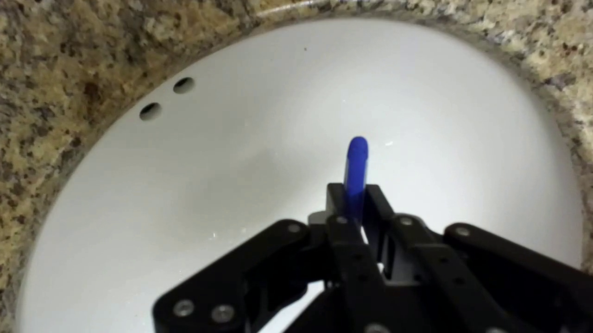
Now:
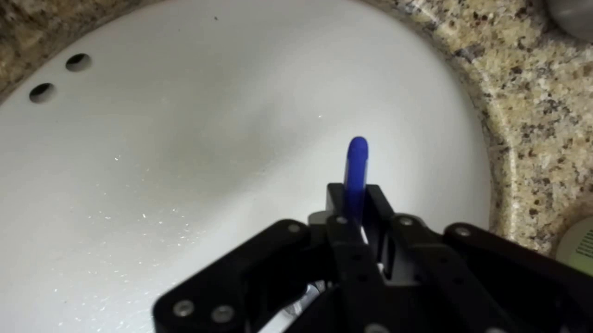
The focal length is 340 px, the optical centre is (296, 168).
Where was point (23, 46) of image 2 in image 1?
[150, 67]
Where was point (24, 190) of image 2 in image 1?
[125, 201]
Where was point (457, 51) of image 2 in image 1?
[546, 79]
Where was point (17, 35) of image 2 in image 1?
[147, 59]
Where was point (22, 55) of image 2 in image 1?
[148, 75]
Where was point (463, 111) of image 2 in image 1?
[551, 139]
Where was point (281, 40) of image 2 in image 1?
[371, 68]
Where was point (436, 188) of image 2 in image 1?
[521, 217]
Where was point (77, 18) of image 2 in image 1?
[198, 44]
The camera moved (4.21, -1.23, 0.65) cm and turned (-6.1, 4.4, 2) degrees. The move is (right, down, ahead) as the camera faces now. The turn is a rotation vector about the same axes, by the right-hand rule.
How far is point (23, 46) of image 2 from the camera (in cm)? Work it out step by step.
Same point in image 1: (150, 67)
Lens distortion: small
Corrected for the turn = (150, 67) rotated by (6.1, -4.4, -2) degrees = (107, 27)
Parallax in x = 107 - 23 = 84 px
Pixels from centre = 107 - 296 = -189 px
Depth = (focal length · move right - pixels from centre · move ahead) / parallax = (340 · 4.21 - (-189) · 0.65) / 84 = (1431.4 - (-122.85)) / 84 = 1554.25 / 84 = 18.5 cm
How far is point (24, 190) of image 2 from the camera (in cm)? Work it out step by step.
Same point in image 1: (125, 201)
Lens distortion: small
Corrected for the turn = (125, 201) rotated by (6.1, -4.4, -2) degrees = (93, 172)
Parallax in x = 93 - 24 = 69 px
Pixels from centre = 93 - 296 = -203 px
Depth = (focal length · move right - pixels from centre · move ahead) / parallax = (340 · 4.21 - (-203) · 0.65) / 69 = (1431.4 - (-131.95)) / 69 = 1563.35 / 69 = 22.7 cm
